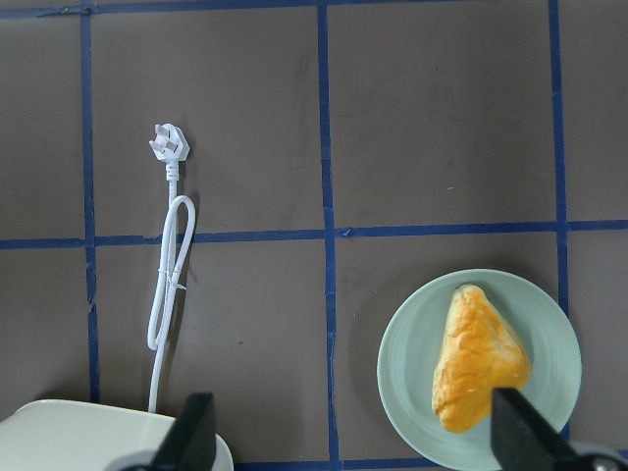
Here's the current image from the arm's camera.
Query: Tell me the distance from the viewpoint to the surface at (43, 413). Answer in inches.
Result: Roughly 16.6in from the viewpoint.
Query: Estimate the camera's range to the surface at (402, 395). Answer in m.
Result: Maybe 0.457m.
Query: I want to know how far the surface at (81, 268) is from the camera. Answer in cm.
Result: Close to 46.9cm.
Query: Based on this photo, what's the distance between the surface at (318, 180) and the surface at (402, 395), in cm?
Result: Somewhere around 23.3cm.
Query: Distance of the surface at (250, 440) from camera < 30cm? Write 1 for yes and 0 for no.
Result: 0
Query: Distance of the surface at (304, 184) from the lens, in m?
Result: Its depth is about 0.463m.
